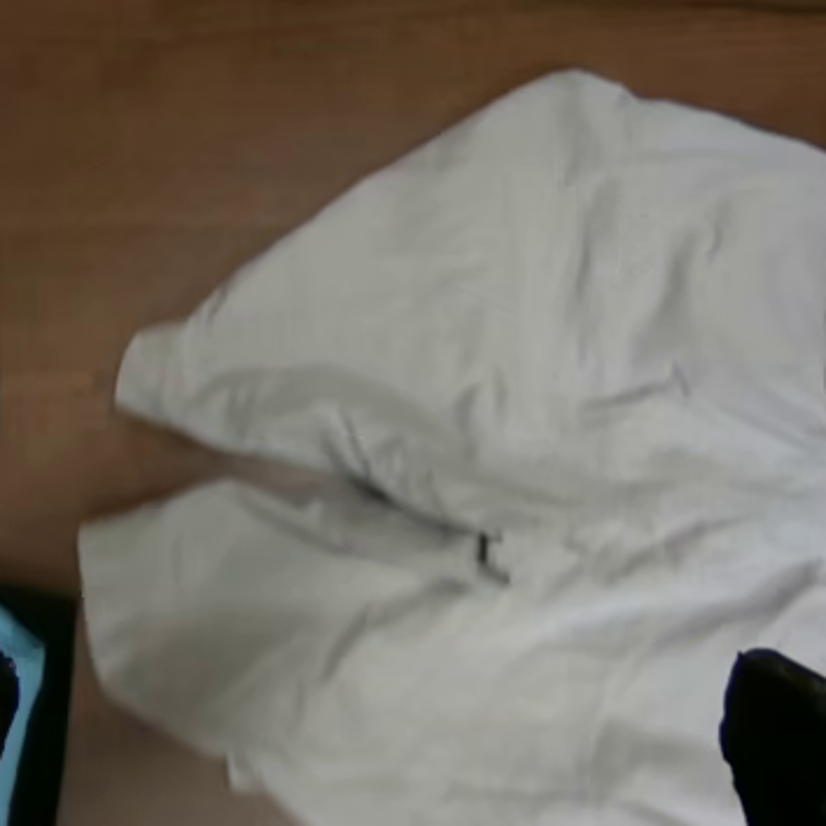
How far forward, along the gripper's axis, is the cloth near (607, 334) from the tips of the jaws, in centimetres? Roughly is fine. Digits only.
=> 38
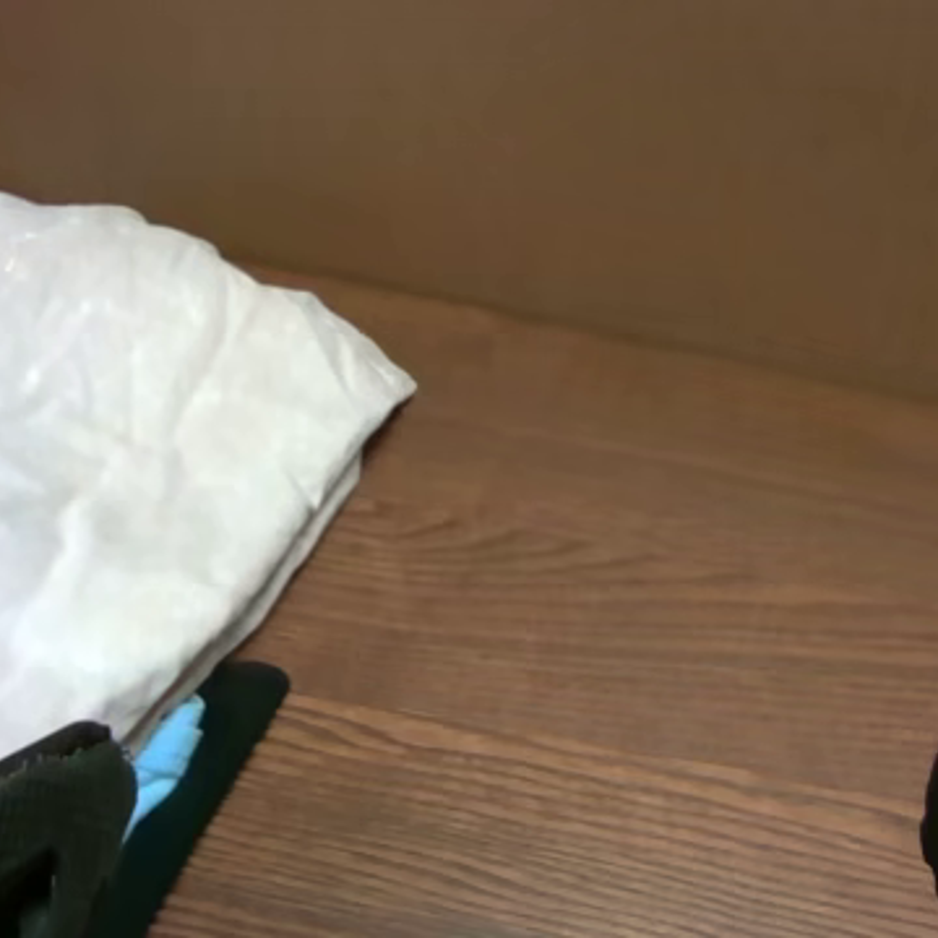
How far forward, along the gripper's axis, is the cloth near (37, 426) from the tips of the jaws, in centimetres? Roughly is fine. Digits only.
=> 22
